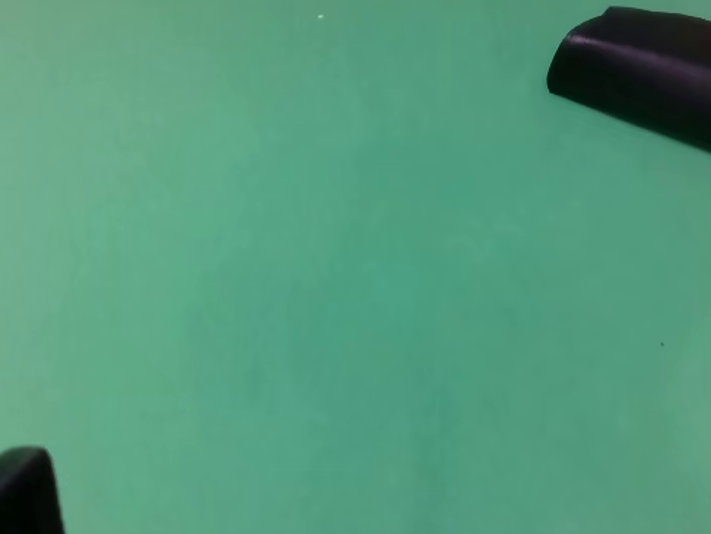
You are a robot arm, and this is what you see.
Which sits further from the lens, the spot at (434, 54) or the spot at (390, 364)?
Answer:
spot at (434, 54)
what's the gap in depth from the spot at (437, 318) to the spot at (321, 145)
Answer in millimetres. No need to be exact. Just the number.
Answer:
60
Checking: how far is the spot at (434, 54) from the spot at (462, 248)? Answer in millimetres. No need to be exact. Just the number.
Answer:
130
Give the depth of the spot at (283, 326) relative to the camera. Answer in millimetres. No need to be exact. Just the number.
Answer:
393
